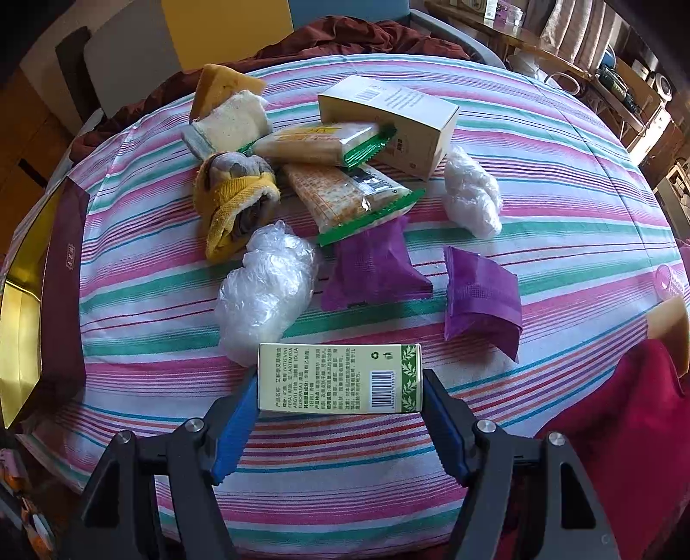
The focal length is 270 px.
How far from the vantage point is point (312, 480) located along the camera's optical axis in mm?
121

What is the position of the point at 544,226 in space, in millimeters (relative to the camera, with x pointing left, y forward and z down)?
(-160, 156, -58)

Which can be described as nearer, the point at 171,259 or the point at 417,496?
the point at 417,496

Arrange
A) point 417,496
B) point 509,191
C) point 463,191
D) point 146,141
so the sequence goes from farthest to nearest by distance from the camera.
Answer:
point 146,141, point 509,191, point 463,191, point 417,496

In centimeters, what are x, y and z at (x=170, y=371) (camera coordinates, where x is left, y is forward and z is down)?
(10.9, 14.2, 4.6)

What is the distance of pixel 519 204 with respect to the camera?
16.1 cm

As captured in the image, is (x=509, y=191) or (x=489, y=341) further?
(x=509, y=191)

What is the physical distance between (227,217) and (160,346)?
98 millimetres

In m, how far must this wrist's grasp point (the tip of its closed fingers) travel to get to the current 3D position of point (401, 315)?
0.045

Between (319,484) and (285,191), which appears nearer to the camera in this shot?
(319,484)

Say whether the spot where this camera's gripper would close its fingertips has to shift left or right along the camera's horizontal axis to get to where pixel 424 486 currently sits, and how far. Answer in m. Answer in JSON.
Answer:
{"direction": "right", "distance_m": 0.046}

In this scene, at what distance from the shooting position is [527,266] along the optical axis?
14.7 centimetres

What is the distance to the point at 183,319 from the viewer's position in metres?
0.152

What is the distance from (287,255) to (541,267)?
0.169m

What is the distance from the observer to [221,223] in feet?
0.440

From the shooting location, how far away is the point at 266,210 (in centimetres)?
15.1

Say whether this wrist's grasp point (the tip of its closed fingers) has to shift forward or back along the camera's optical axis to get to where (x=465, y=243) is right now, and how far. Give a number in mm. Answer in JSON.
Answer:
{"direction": "forward", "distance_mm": 24}

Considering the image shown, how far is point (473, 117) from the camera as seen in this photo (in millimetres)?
190

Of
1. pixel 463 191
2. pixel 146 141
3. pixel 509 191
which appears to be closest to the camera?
pixel 463 191

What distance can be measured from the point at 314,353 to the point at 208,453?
5.6 centimetres

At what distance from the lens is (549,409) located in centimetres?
11.9

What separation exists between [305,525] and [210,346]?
0.404ft

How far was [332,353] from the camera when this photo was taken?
0.102m

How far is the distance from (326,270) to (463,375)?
0.318ft

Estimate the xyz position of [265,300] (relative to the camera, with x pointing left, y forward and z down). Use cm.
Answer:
(3.4, 11.9, 0.0)

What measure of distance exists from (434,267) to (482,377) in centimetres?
7.0

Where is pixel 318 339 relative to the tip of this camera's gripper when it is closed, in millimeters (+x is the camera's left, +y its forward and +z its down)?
(13, 11, -16)
